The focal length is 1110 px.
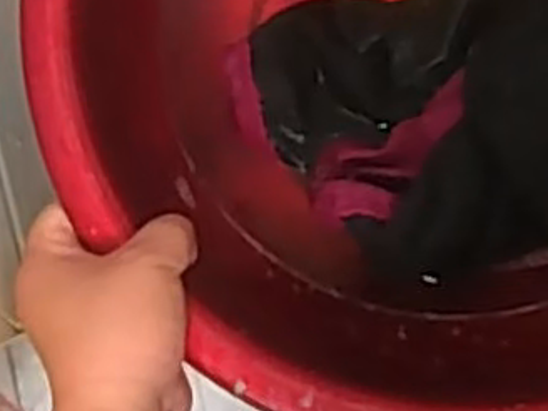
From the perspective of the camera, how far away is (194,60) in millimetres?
552

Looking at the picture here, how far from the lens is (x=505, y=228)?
1.603 ft

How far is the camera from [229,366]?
0.45m

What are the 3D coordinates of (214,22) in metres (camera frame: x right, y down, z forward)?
(-0.029, -0.092, 0.556)

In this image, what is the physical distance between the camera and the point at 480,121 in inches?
18.94

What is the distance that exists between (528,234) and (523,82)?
0.227 ft

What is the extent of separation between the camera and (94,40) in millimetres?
488

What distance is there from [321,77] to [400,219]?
0.09 m

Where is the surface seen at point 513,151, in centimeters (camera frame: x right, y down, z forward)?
(10.3, -2.3, 47.3)

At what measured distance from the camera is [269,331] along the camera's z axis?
1.693 feet

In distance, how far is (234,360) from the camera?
1.487 feet

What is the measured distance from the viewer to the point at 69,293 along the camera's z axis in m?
0.43

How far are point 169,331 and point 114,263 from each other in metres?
0.03

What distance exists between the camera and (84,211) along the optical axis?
464 mm

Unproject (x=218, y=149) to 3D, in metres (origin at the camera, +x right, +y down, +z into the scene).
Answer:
(-0.028, -0.028, 0.561)
